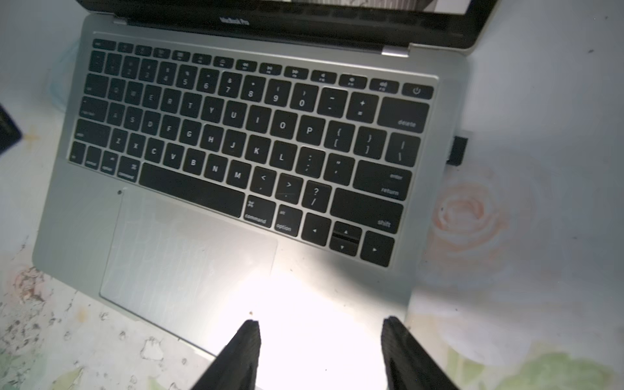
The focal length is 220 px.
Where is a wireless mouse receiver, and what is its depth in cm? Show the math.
Position in the image: (457, 149)
Edges: (453, 165), (461, 137)
Span in the image = √((461 - 453)² + (165 - 137)²) = 29 px
True span ≈ 1.6 cm
Depth = focal length · true span / span in the image = 220 · 1.6 / 29 = 12.1 cm
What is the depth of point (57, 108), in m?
0.21
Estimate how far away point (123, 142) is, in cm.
17.7
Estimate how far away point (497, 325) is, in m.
0.12
